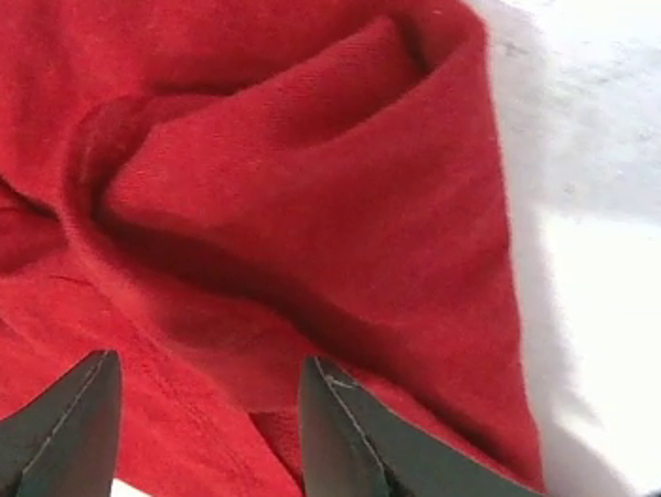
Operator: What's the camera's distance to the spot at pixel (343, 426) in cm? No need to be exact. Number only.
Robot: 10
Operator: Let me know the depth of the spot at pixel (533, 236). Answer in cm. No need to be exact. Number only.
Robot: 18
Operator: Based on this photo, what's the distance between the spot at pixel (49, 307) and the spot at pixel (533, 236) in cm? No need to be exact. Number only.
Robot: 13
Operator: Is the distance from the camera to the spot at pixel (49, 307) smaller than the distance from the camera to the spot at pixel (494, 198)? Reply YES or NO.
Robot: NO
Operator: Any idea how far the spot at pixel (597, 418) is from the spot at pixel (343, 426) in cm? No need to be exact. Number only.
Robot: 13
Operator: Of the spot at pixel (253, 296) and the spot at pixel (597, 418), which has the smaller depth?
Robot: spot at pixel (253, 296)
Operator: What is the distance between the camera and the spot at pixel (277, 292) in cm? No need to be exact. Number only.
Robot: 16
